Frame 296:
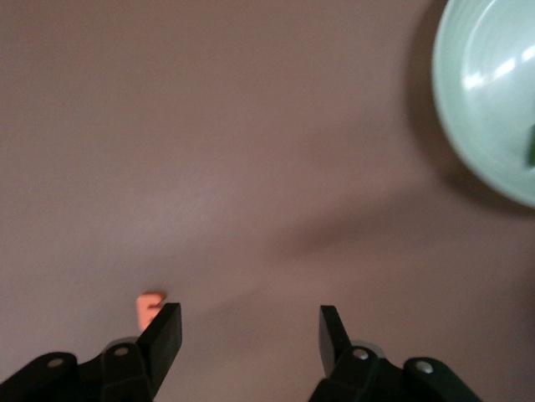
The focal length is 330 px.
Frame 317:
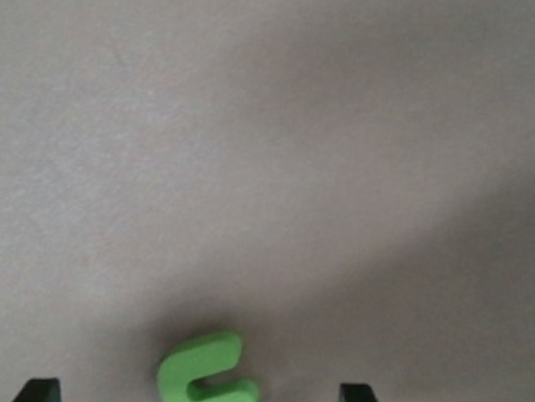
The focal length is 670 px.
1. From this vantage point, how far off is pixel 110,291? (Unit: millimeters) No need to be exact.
Approx. 184 mm.
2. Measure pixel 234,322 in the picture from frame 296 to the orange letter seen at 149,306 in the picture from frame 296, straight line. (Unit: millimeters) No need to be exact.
Approx. 74 mm.
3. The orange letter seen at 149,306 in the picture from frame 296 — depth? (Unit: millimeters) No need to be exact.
Approx. 276 mm.
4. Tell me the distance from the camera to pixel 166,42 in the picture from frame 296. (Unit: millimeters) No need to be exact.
Approx. 257 mm.
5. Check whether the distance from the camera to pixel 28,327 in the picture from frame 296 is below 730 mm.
Yes.
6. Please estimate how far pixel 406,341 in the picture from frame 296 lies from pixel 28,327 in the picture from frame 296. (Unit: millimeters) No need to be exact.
Approx. 336 mm.
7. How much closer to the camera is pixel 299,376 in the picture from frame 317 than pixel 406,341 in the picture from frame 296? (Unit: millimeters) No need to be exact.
76 mm.
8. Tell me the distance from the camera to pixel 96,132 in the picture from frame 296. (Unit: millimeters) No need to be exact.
Approx. 271 mm.
